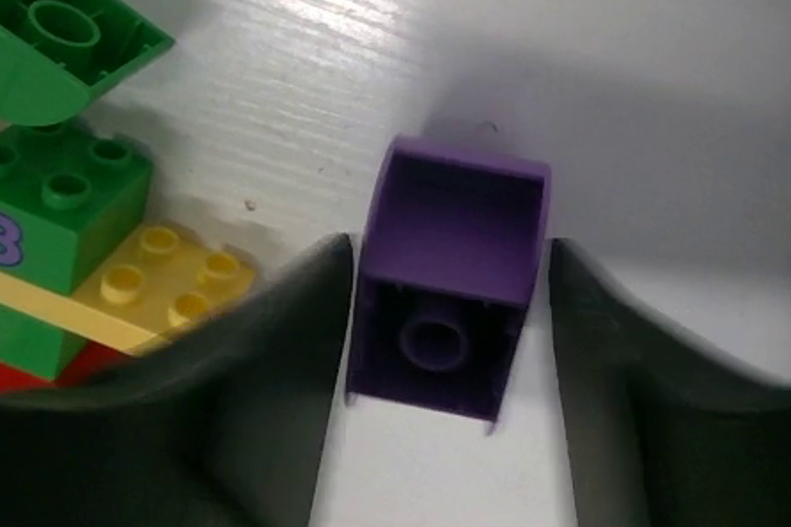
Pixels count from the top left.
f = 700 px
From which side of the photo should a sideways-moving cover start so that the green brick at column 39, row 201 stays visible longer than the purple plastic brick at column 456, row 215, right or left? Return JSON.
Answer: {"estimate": "right"}
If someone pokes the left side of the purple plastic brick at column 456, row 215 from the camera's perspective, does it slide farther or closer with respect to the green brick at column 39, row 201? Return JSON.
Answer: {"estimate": "farther"}
